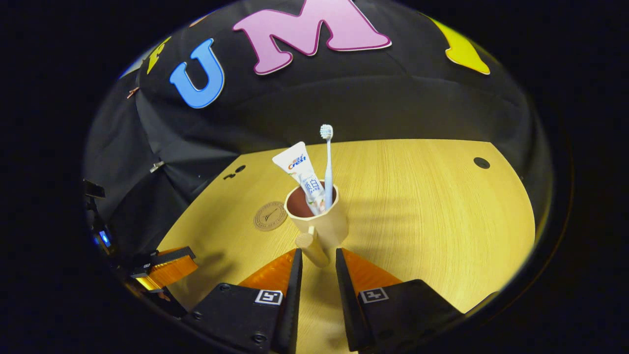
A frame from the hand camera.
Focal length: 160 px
camera-nearest of the spot at pixel 362,122 and the spot at pixel 362,262 = The spot at pixel 362,262
the spot at pixel 290,70 depth estimate = 30 centimetres
the spot at pixel 290,156 camera depth = 20 centimetres
depth of the spot at pixel 407,176 = 29 centimetres
camera depth of the spot at pixel 221,116 = 48 centimetres
